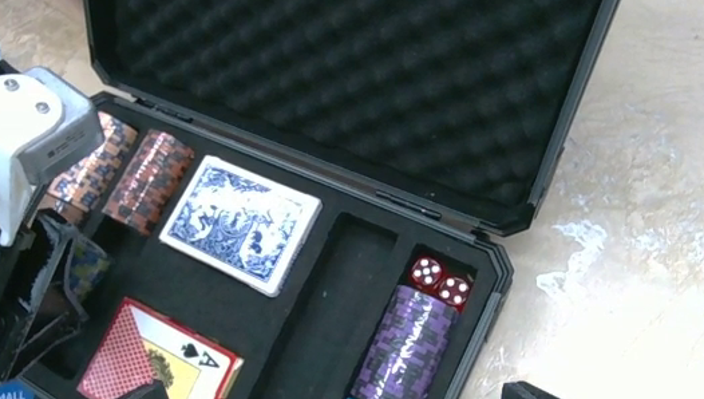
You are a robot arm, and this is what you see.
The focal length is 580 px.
Q: Along the viewing direction, how far away is the spot at pixel (602, 10) (cm)? Number only.
A: 27.0
Q: Along the viewing direction, how far away is the spot at pixel (177, 60) (cm)? Number only.
A: 42.2
Q: Along the viewing direction, how far away is the spot at pixel (202, 257) (cm)? Number only.
A: 36.5
Q: Along the viewing direction, how far away is the spot at pixel (67, 89) (cm)? Number only.
A: 26.1
Q: Along the viewing direction, how far away is the spot at pixel (295, 283) (cm)? Number only.
A: 35.1
